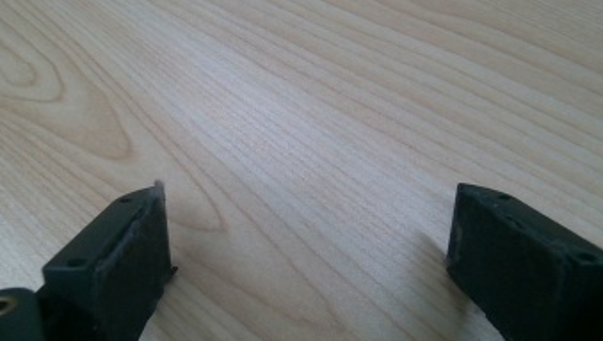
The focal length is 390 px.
Q1. distance camera the surface at <235, 63>
Round it.
A1. Roughly 17cm.

Q2. Could you estimate how far the surface at <534, 194> is from the camera? Round it.
A2. Roughly 14cm.

Q3. Depth estimate for the surface at <104, 126>, please. Round it.
A3. Roughly 15cm.

Q4. Which object has the greater depth, the surface at <554, 160> or the surface at <470, 190>?
A4. The surface at <554, 160>.

